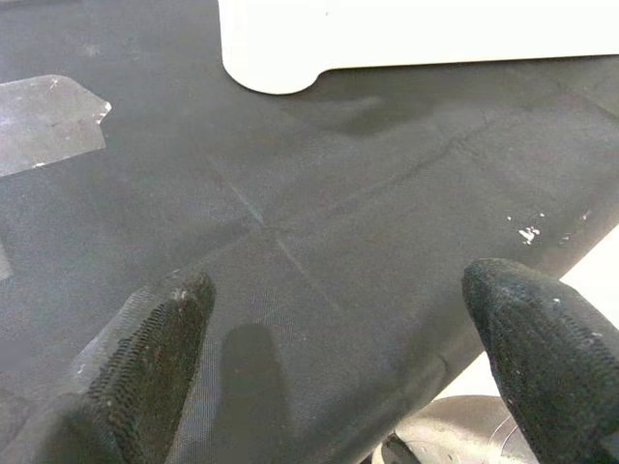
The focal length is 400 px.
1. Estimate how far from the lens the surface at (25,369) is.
The depth is 13.0 centimetres.
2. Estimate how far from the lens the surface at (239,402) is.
The depth is 14.0 centimetres.
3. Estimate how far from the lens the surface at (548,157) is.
The depth is 25.5 centimetres.
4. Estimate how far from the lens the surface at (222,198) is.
The depth is 18.4 centimetres.
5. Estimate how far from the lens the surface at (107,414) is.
The depth is 5.8 centimetres.
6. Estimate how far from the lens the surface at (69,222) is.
The depth is 16.2 centimetres.
